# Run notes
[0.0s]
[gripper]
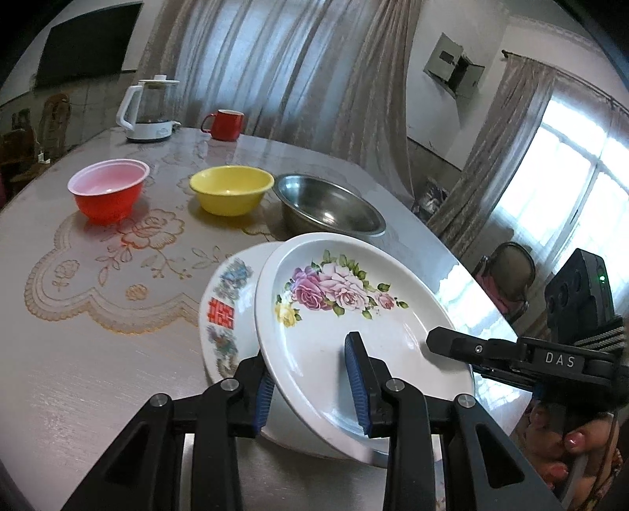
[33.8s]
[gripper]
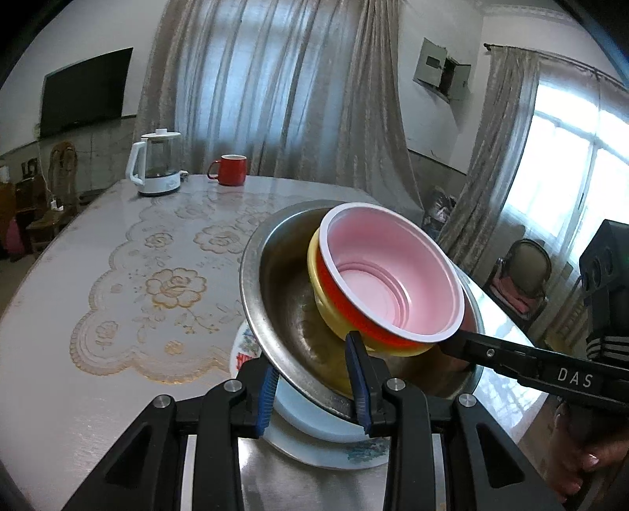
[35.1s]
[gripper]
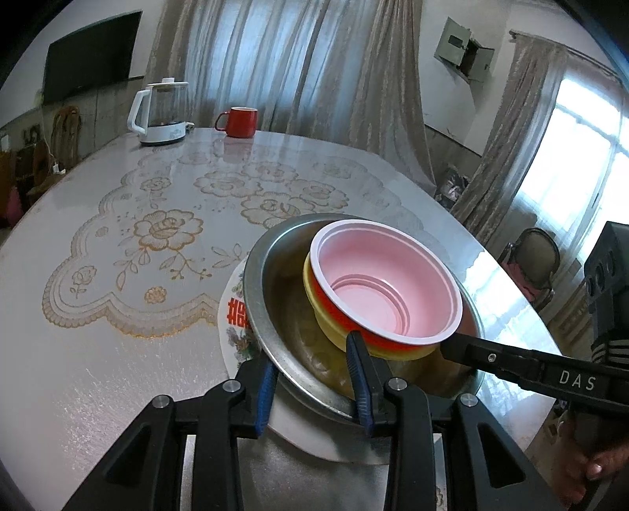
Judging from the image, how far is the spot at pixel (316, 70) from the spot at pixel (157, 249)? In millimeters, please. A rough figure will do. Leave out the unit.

1771

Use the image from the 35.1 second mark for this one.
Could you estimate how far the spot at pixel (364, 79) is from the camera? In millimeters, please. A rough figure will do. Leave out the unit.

1267

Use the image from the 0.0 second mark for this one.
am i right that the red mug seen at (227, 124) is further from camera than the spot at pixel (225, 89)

no

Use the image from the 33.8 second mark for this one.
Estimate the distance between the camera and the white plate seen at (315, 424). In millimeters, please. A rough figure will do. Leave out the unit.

148

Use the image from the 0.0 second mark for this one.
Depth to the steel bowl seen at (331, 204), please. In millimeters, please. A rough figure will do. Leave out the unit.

389

